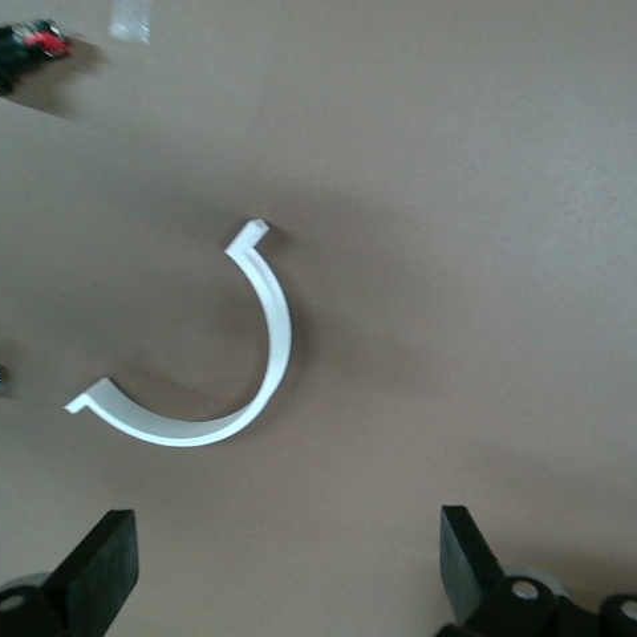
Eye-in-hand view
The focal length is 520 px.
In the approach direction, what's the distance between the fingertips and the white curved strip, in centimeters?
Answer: 19.8 cm
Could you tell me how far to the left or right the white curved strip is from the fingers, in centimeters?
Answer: Left 14.0 cm
